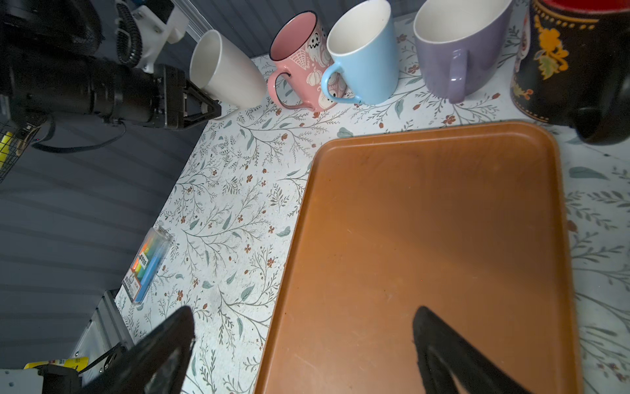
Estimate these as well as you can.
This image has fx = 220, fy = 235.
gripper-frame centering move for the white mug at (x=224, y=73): left: 0.107m / up: 0.087m
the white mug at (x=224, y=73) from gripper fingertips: 0.319m
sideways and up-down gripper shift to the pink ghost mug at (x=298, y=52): left: 0.002m / up: 0.111m
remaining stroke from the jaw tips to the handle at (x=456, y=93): 0.184m
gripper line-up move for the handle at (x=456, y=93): right: 0.162m / up: 0.070m
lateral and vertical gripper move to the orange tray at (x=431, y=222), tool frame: right: 0.144m / down: 0.050m
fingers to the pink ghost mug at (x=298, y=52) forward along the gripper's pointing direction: 0.296m
